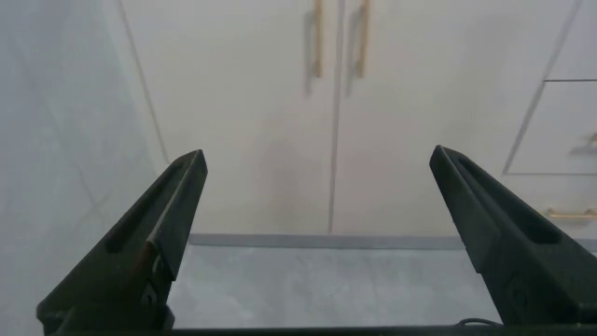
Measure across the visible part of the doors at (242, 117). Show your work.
Physical size ≈ 39.2 cm
Endpoints: (157, 117), (332, 117)
Apparent size = 332 − 157 = 175 px
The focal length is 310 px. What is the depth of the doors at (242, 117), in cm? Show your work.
Depth = focal length × physical size / apparent size = 310 × 39.2 / 175 = 69.4 cm
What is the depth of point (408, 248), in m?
0.935
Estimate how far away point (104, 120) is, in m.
0.586
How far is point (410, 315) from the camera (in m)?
0.779
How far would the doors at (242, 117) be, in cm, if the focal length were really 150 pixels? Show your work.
Depth = focal length × physical size / apparent size = 150 × 39.2 / 175 = 33.6 cm
